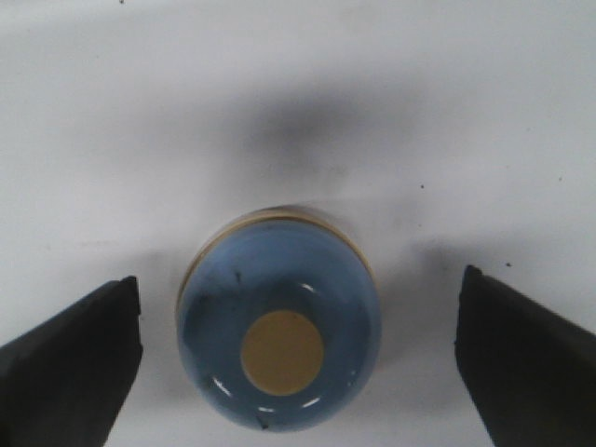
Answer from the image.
- point (445, 288) observed depth: 159 mm
- camera proximity point (52, 339) vs point (175, 23): point (52, 339)
- depth to point (375, 223): 158 mm
- depth order point (31, 419) vs point (291, 277) - farther: point (291, 277)
- point (545, 45) camera depth: 160 mm
